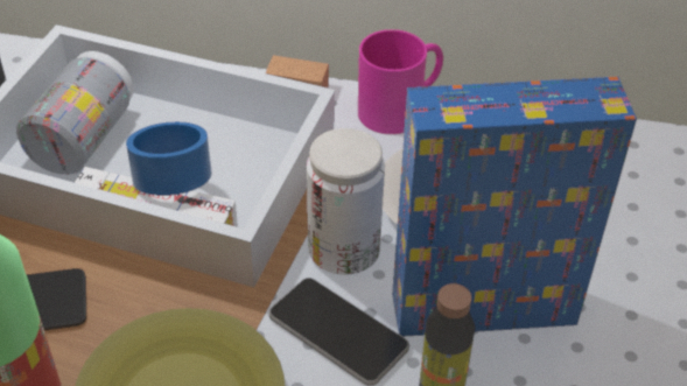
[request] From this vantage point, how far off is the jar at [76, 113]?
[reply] It's about 47.4 inches away.
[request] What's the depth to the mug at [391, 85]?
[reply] 49.4 inches or so.
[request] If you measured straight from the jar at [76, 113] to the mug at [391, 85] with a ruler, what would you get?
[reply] My estimate is 14.6 inches.
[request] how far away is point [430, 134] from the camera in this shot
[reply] Depth: 34.9 inches.
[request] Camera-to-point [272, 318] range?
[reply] Roughly 43.2 inches from the viewpoint.
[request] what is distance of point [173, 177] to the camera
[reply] Approximately 44.7 inches.
